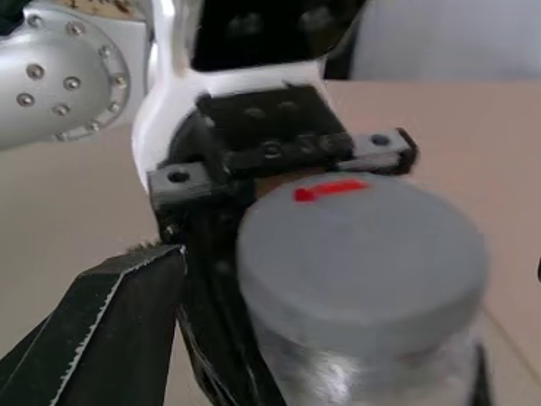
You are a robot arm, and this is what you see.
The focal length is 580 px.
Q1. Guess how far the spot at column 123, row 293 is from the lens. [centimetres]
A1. 7.6

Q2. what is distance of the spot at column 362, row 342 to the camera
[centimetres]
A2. 9.3

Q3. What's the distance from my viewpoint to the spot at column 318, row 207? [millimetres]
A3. 119

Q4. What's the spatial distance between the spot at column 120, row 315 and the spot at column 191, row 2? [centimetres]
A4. 7.9

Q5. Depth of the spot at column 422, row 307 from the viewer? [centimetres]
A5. 9.4

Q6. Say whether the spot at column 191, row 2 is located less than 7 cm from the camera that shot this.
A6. no

